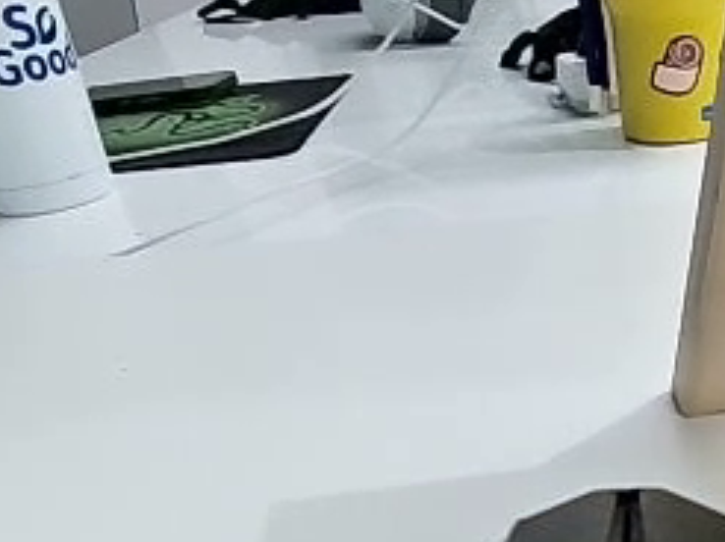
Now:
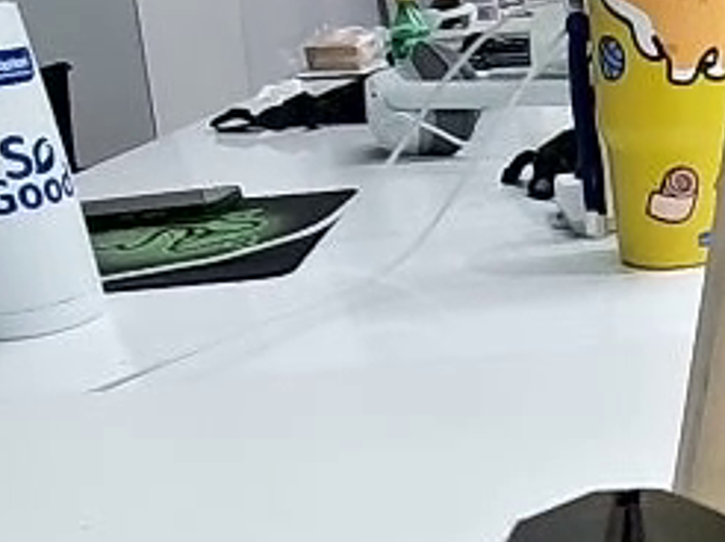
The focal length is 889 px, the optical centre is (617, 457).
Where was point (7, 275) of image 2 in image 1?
[16, 149]
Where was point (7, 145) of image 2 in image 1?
[10, 14]
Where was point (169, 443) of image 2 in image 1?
[191, 301]
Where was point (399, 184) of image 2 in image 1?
[394, 70]
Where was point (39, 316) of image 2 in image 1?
[49, 192]
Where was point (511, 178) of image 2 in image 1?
[509, 61]
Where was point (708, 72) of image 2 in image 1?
out of view
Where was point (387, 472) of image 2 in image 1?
[405, 323]
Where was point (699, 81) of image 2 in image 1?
out of view
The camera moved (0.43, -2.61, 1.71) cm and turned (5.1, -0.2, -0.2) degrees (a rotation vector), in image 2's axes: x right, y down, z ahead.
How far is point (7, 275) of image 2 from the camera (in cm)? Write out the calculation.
Same point in image 1: (16, 149)
Lens distortion: small
With the camera's turn undone = (16, 149) rotated by (-5.1, 0.2, 0.2) degrees = (37, 234)
Shift in y = 234 - 275 = -41 px
Pixels from centre = 234 - 457 = -223 px
Depth = (focal length * move down - pixels from centre * move ahead) / shift = (889 * (-2.61) - (-223) * 1.71) / (-41) = (-2320.29 - (-381.33)) / (-41) = -1938.96 / (-41) = 47.3 cm
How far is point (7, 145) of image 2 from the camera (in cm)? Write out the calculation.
Same point in image 1: (10, 14)
Lens distortion: small
With the camera's turn undone = (10, 14) rotated by (-5.1, 0.2, 0.2) degrees = (39, 108)
Shift in y = 108 - 145 = -37 px
Pixels from centre = 108 - 457 = -349 px
Depth = (focal length * move down - pixels from centre * move ahead) / shift = (889 * (-2.61) - (-349) * 1.71) / (-37) = (-2320.29 - (-596.79)) / (-37) = -1723.5 / (-37) = 46.6 cm
